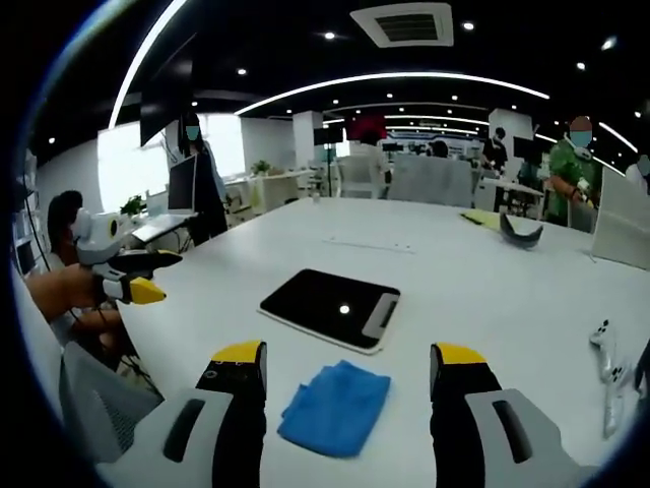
Can you measure the point at column 378, row 246 to the point at column 195, row 296? Answer in cm. Round it. Answer: about 49 centimeters
Next, the distance between the point at column 417, row 382 and the point at column 262, row 127. Answer in cm. Round it. Answer: about 641 centimeters
The point at column 378, row 246 is further than the point at column 417, row 382 by how much? Answer in cm. Round it. Answer: about 37 centimeters
Depth of the point at column 219, row 289 from the viewer? Answer in cm. Round it. Answer: about 44 centimeters
